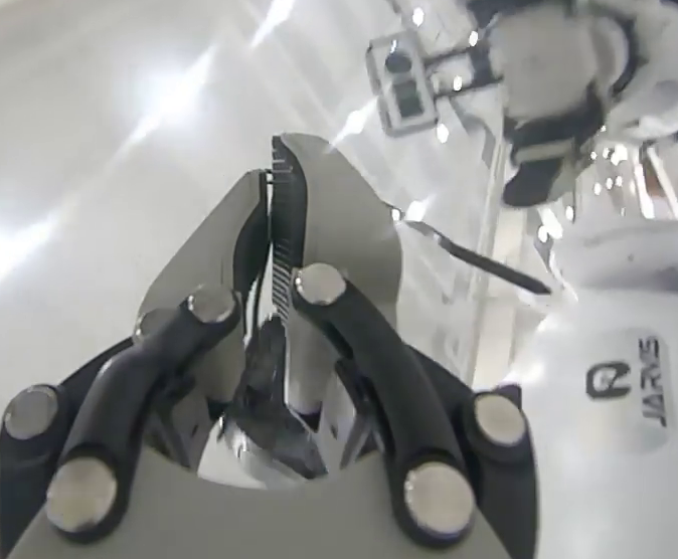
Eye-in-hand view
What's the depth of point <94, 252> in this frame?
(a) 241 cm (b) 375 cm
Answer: b
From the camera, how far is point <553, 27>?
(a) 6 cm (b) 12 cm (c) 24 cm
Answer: c
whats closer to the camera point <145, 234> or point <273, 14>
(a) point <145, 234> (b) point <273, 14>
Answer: a
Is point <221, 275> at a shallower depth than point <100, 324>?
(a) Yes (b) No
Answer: a
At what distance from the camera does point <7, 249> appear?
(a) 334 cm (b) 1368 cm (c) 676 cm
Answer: a
